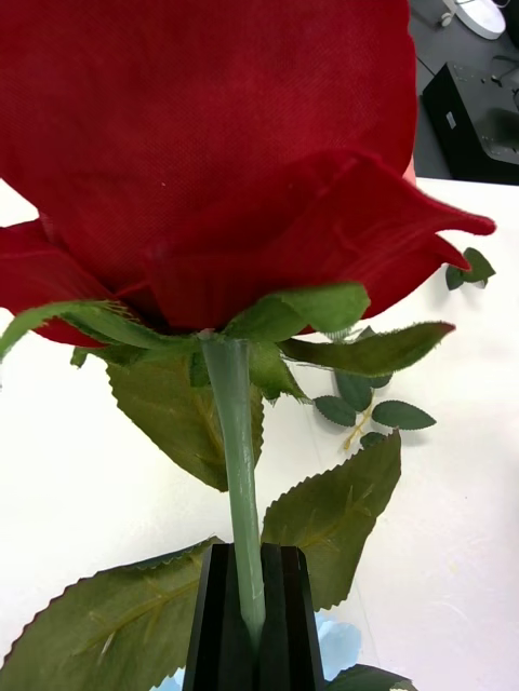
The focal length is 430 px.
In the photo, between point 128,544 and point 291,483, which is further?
point 291,483

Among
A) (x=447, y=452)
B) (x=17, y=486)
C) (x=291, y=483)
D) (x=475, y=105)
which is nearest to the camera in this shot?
(x=17, y=486)

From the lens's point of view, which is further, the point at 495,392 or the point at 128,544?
the point at 495,392

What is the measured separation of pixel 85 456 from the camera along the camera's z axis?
31.8 cm

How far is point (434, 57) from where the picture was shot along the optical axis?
239.9 cm

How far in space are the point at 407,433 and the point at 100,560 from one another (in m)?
0.31

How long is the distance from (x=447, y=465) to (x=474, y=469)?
38 mm

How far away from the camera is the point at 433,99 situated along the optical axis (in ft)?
6.92

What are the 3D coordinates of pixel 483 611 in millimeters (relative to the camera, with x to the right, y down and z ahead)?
(218, 256, 402)

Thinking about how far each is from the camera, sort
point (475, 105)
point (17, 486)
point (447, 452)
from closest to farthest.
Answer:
point (17, 486)
point (447, 452)
point (475, 105)

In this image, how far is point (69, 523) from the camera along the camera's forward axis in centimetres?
29.9

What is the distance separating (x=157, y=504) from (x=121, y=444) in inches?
2.14

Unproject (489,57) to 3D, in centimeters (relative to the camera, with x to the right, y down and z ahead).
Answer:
(148.3, -184.8, 268.1)

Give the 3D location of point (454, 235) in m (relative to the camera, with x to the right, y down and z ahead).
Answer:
(0.281, -0.157, 0.600)

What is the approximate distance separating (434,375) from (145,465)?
1.098ft

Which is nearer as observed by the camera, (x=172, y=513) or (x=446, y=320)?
(x=172, y=513)

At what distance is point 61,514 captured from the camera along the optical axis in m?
0.30

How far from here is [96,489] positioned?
313mm

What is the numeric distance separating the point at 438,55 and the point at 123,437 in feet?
9.74

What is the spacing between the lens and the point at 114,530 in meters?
0.31

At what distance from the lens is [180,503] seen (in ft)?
1.09

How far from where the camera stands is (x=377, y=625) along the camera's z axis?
35.8 cm

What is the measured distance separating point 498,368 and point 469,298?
9.9 centimetres
